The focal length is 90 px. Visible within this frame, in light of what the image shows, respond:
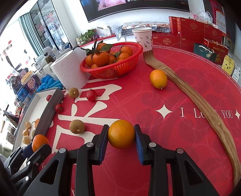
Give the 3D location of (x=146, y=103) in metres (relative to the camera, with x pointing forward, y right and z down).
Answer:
(0.155, 0.043, 0.000)

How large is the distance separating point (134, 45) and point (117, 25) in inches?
63.38

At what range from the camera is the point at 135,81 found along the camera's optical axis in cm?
19.7

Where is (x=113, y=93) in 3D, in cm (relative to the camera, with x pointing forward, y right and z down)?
(19.0, -1.6, -2.0)

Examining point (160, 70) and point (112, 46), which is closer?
point (160, 70)

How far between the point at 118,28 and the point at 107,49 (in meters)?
1.423

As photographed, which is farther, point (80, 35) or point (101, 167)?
point (80, 35)

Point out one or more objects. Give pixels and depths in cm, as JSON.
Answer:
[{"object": "wooden back scratcher", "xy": [196, 98], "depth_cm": 12.4}, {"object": "paper cup", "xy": [142, 38], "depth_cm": 24.6}, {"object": "smooth orange kumquat", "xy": [121, 134], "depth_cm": 9.4}, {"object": "red basket", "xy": [114, 69], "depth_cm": 18.3}, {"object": "paper towel roll", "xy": [69, 72], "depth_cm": 19.4}]

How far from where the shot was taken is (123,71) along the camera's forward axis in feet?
0.644

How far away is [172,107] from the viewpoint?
0.137 metres

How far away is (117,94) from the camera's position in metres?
0.185

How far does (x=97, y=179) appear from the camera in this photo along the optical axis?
9.6 cm

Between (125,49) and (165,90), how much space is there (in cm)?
16.0

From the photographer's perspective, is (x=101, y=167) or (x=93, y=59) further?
(x=93, y=59)

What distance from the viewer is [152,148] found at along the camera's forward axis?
2.82 inches

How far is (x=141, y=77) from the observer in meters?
0.201

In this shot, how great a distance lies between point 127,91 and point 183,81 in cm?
11.8

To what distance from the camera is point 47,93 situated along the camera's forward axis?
25.1 centimetres
